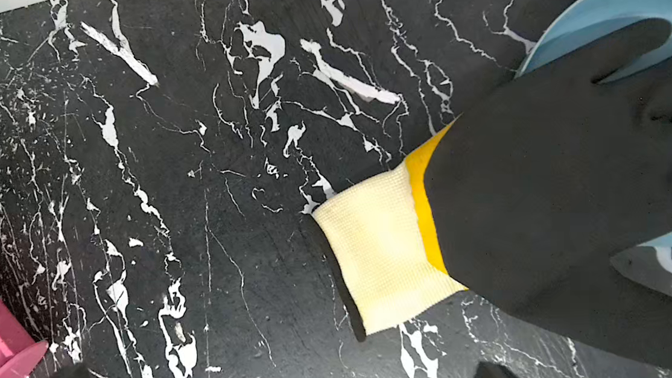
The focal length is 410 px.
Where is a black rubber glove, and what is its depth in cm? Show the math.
Location: (579, 163)
Edges: (556, 331), (594, 42)
Span in pixels = √((594 - 556)² + (331 - 42)²) = 291 px
Physical span ≈ 13.9 cm
Distance = focal length · physical span / span in pixels = 410 · 13.9 / 291 = 19.6 cm
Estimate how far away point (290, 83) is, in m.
0.271
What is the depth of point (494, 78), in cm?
24.3
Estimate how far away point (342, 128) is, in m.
0.260
